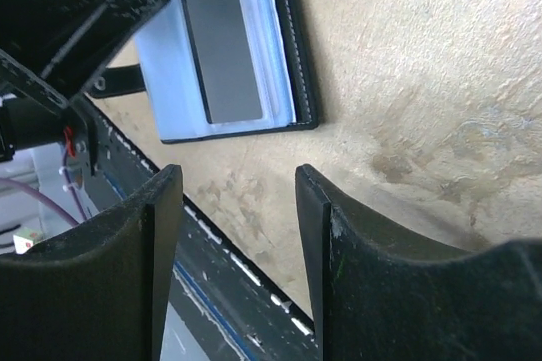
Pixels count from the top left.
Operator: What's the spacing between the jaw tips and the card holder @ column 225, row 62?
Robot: approximately 6.6cm
